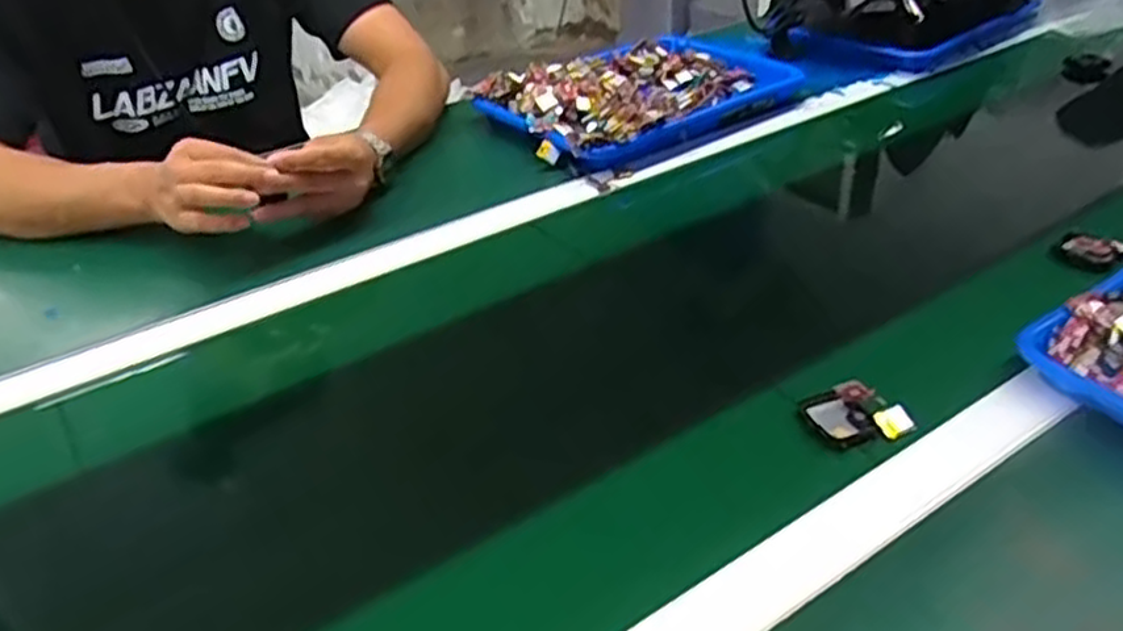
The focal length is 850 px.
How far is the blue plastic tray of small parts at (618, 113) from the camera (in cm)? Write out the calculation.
Endpoints: (510, 128), (797, 67)
Real size: about 34.0 cm
Apparent size = sqrt((797 - 510)^2 + (128 - 67)^2) = 293 px
Depth = focal length * real size / apparent size = 850 * 34.0 / 293 = 98.6 cm
